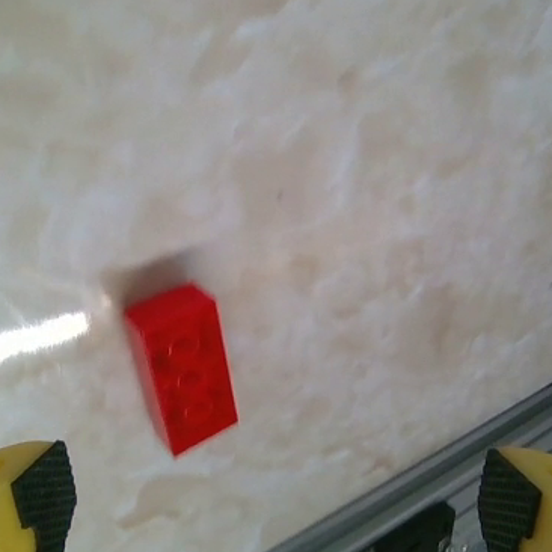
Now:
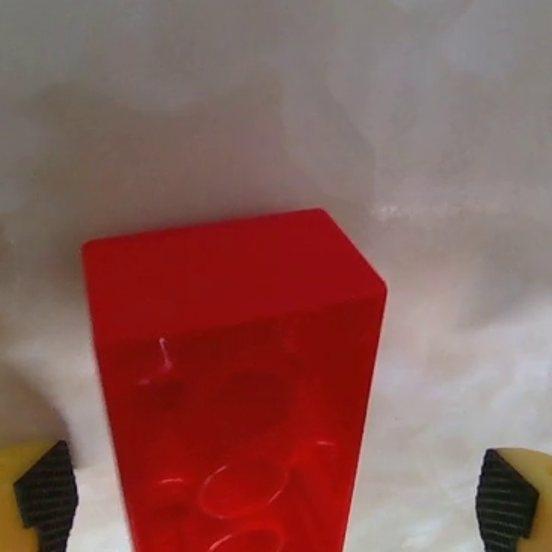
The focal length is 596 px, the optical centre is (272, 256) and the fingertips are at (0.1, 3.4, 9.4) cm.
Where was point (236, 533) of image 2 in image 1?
[192, 404]
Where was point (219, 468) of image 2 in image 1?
[181, 374]
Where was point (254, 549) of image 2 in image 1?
[200, 410]
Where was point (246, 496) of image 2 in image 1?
[191, 384]
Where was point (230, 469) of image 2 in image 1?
[182, 374]
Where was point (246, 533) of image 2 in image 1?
[196, 404]
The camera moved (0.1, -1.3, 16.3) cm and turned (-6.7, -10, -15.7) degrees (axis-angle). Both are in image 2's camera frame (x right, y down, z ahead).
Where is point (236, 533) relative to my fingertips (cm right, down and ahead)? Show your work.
Match in image 1: (192, 404)
Lens distortion: small
With the camera's turn undone = (192, 404) rotated by (6.7, 10, 15.7) degrees = (269, 319)
Disparity in y = 319 - 533 = -214 px
Pixels from centre = 319 - 256 = 63 px
Depth = (focal length × move down - pixels from centre × move ahead) / disparity = (596 × (-1.3) - 63 × 16.3) / (-214) = (-774.8 - 1026.9) / (-214) = -1801.7 / (-214) = 8.4 cm
Right of the camera = (x - centre x) × depth / focal length = (236 - 272) × 8.4 / 596 = -0.5 cm
Down from the camera = (y - centre y) × depth / focal length = (533 - 256) × 8.4 / 596 = 3.9 cm
From the fingertips = (right, down, depth) - fingertips = (-0.5, 3.9, 8.4) - (0.1, 3.4, 9.4) = (-0.6, 0.5, -1.0) cm
Between the fingers? yes
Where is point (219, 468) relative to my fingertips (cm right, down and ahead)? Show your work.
Match in image 1: (181, 374)
Lens distortion: small
With the camera's turn undone = (181, 374) rotated by (6.7, 10, 15.7) degrees = (267, 288)
Disparity in y = 288 - 468 = -180 px
Pixels from centre = 288 - 256 = 32 px
Depth = (focal length × move down - pixels from centre × move ahead) / disparity = (596 × (-1.3) - 32 × 16.3) / (-180) = (-774.8 - 521.6) / (-180) = -1296.4 / (-180) = 7.2 cm
Right of the camera = (x - centre x) × depth / focal length = (219 - 272) × 7.2 / 596 = -0.6 cm
Down from the camera = (y - centre y) × depth / focal length = (468 - 256) × 7.2 / 596 = 2.6 cm
From the fingertips = (right, down, depth) - fingertips = (-0.6, 2.6, 7.2) - (0.1, 3.4, 9.4) = (-0.7, -0.8, -2.2) cm
Between the fingers? maybe
